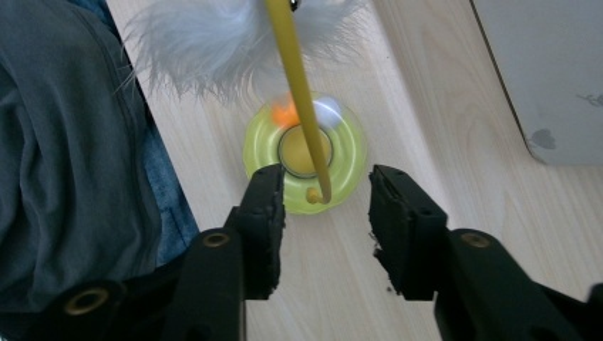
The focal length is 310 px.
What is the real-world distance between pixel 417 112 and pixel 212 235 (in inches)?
9.30

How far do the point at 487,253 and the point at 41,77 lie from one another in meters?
0.294

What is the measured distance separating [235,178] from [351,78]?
5.10 inches

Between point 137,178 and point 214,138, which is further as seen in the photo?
point 137,178

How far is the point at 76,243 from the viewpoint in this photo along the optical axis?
0.906 ft

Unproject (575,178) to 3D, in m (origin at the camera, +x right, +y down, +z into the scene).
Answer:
(0.240, 0.007, 0.268)

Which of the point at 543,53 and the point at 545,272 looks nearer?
the point at 543,53

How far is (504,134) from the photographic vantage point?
26.6 centimetres

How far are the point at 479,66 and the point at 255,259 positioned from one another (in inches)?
10.78

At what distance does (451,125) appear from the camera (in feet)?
0.869

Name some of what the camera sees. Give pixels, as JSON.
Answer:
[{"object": "yellow wand", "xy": [299, 91]}, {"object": "orange ball", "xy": [285, 112]}]

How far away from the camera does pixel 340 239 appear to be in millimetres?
263

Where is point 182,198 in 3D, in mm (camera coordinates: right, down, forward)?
(-113, 27, 294)

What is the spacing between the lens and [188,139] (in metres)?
0.258

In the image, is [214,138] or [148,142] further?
[148,142]

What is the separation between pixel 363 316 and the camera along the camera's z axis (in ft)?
0.866

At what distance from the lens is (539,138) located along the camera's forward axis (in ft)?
0.810

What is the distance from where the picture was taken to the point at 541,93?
22.8 centimetres
